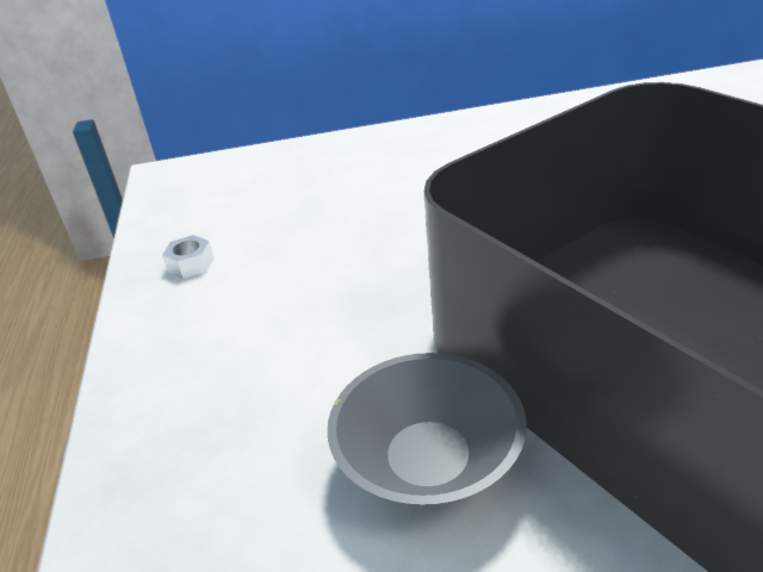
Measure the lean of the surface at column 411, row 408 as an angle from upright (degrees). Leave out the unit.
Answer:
44
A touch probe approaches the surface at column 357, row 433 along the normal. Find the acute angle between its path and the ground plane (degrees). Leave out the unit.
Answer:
44
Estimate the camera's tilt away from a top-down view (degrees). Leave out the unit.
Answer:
53
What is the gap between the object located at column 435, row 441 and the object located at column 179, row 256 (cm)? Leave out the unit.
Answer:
16
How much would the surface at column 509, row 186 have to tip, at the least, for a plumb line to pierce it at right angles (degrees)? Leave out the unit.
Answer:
90
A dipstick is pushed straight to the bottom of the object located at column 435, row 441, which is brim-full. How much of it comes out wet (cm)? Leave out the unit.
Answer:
2
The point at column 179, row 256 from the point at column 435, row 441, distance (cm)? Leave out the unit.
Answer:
21
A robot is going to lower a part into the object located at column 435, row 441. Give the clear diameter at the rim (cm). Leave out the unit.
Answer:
7
